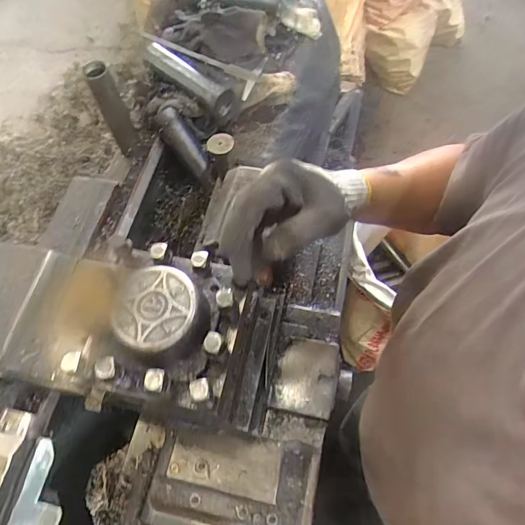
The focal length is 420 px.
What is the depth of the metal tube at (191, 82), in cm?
79.8
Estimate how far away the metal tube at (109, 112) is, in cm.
74.2
